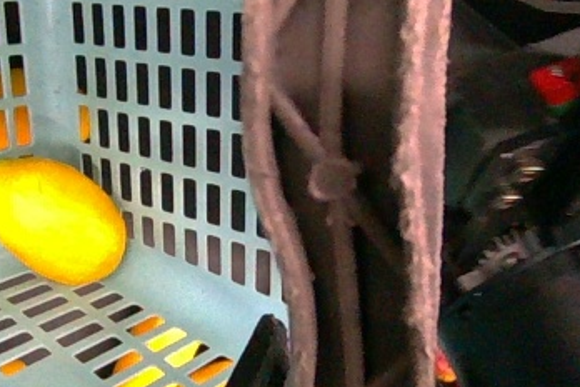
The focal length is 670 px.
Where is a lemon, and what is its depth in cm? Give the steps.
Pixel: (52, 219)
Edges: (19, 257), (86, 176)
Span in the image = √((86 − 19)² + (257 − 176)²) = 105 px
Actual span ≈ 5.0 cm
Depth = focal length × actual span / span in the image = 670 × 5.0 / 105 = 31.9 cm
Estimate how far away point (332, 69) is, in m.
0.069
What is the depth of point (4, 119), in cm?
33.0
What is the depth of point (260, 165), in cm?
6.8
